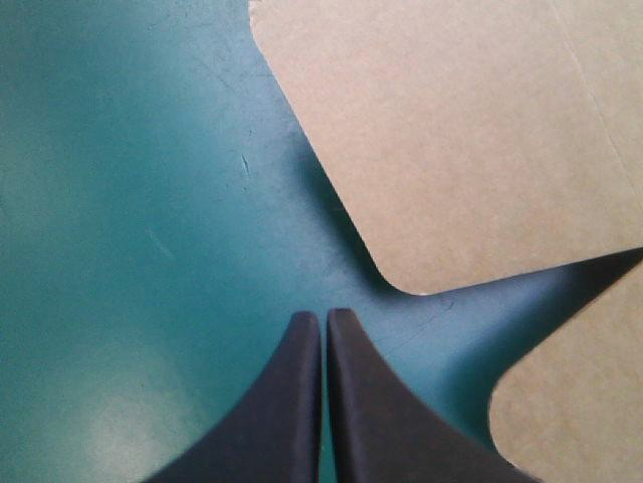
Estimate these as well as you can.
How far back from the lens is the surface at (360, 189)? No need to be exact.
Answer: Around 17 cm.
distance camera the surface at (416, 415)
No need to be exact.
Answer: It's about 7 cm away.
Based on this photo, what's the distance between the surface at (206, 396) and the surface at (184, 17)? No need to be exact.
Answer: I get 17 cm.
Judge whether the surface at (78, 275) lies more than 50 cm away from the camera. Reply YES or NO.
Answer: NO
